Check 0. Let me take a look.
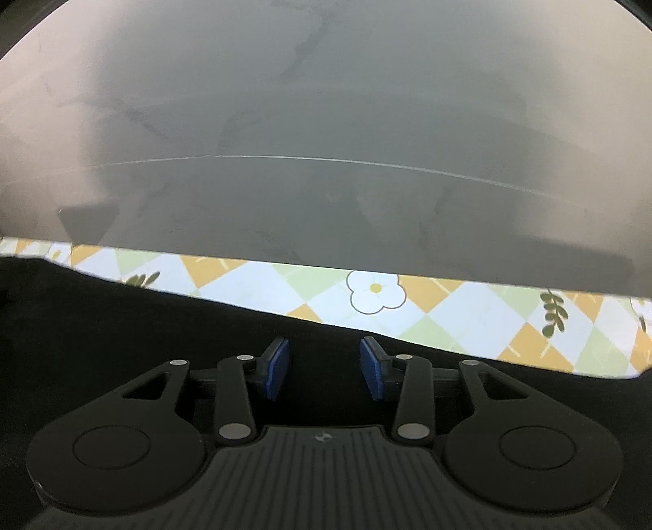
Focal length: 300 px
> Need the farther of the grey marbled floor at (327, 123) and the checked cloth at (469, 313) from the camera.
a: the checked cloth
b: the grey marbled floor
b
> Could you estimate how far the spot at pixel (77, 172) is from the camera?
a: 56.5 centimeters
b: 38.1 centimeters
b
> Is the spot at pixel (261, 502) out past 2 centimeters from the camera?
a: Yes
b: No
a
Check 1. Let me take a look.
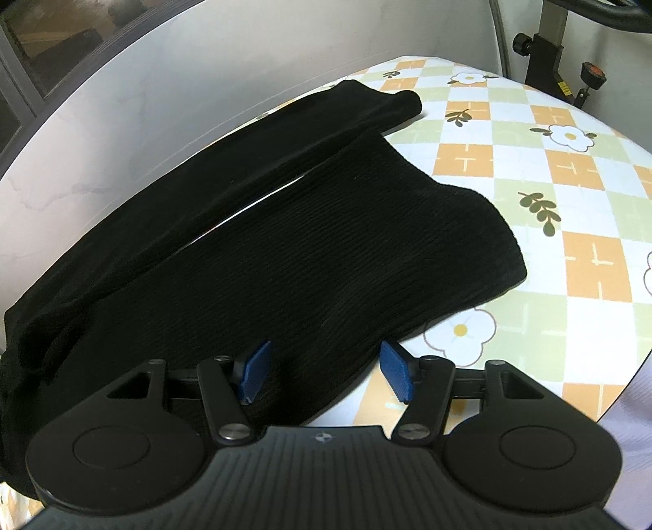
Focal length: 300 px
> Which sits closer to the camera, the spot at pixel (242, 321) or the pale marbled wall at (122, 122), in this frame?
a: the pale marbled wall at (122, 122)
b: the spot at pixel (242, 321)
b
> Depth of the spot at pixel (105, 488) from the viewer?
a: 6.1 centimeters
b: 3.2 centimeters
b
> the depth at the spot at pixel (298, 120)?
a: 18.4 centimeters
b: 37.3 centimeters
b
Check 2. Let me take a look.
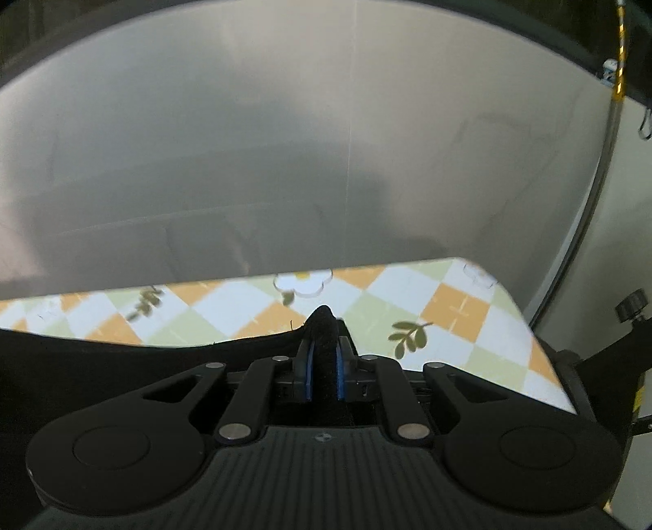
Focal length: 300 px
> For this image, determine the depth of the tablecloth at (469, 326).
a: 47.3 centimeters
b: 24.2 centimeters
b
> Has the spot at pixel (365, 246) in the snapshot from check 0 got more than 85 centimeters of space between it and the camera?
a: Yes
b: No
b
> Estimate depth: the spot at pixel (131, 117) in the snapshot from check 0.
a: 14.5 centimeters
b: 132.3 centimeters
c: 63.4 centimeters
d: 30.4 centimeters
d
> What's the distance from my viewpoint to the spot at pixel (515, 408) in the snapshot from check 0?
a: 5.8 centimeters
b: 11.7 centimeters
a
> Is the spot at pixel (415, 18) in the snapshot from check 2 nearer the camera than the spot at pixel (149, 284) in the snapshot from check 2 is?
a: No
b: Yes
b
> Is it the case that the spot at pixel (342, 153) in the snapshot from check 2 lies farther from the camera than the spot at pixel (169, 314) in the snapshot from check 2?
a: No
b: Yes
b
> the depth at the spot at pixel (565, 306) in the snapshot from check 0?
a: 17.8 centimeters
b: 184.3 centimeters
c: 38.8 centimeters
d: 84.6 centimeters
a
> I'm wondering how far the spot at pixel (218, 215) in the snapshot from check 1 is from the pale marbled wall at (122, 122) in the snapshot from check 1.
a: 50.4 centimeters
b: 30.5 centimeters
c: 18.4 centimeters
a
